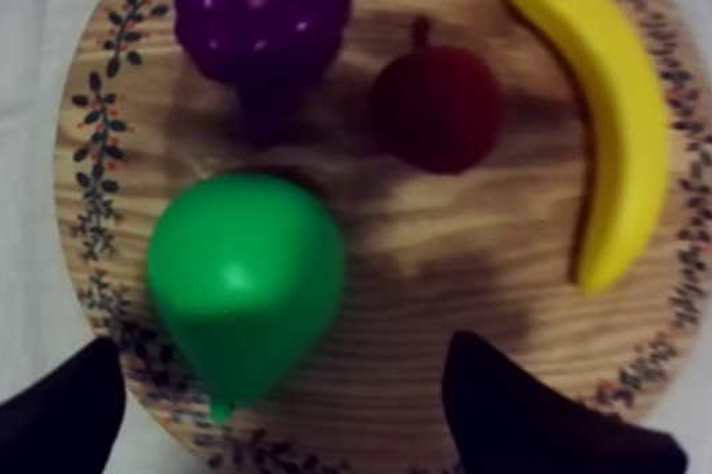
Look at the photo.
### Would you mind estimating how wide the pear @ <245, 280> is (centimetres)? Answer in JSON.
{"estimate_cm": 6.1}

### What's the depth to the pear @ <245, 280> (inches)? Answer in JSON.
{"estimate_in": 5.7}

